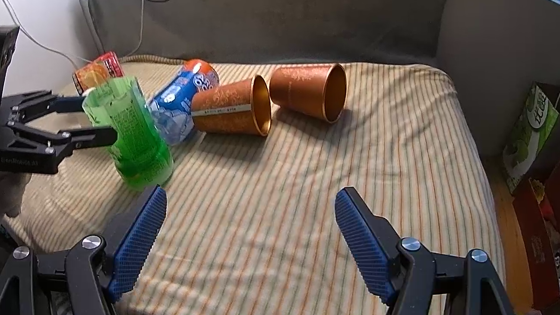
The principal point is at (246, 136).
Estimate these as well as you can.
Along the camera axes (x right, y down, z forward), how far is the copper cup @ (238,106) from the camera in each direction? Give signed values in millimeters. [-10, -15, 294]
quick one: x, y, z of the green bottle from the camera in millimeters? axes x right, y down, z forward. [-108, 37, 256]
